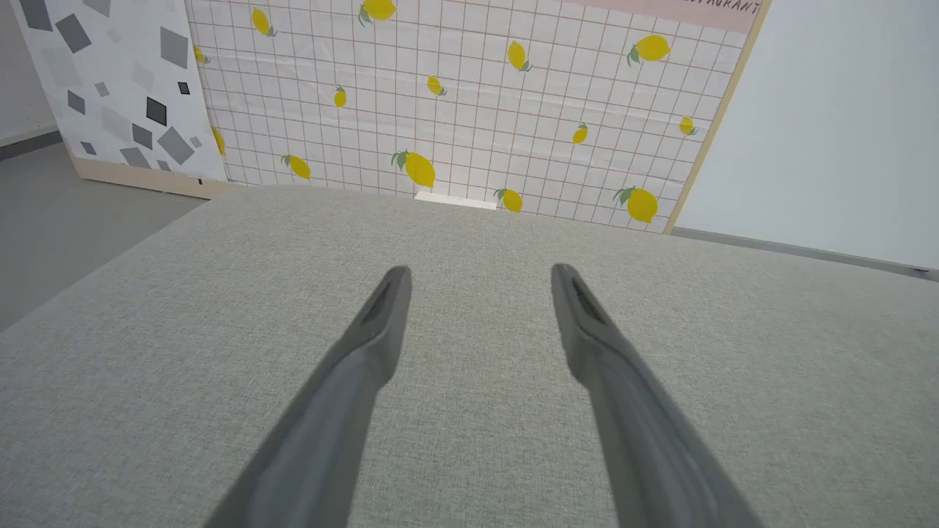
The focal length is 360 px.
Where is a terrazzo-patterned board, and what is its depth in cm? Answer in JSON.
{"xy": [530, 103], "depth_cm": 84.0}
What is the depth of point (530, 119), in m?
0.860
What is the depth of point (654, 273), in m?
0.354
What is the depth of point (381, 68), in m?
0.838
